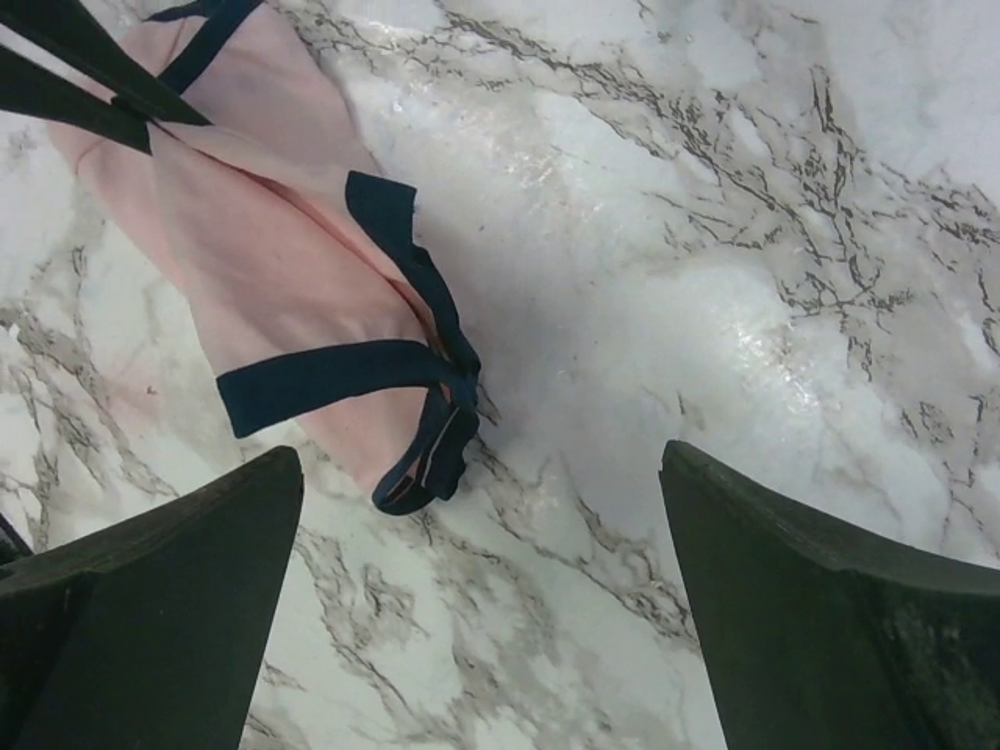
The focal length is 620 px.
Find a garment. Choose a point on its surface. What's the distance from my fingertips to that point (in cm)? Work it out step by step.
Where the fingertips would meet: pixel (479, 459), depth ≈ 14.9 cm
Garment: pixel (261, 207), depth ≈ 16.2 cm
Forward = object depth − fingertip depth = 16.2 − 14.9 = 1.3 cm
Right of the fingertips ≈ -5.8 cm
Down from the fingertips ≈ -6.5 cm
Straight-line distance = √(forward² + right² + down²) = √(1.3² + (-5.8)² + (-6.5)²) = 8.8 cm
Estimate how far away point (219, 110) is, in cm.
21.5
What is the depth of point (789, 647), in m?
0.08
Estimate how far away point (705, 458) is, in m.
0.13
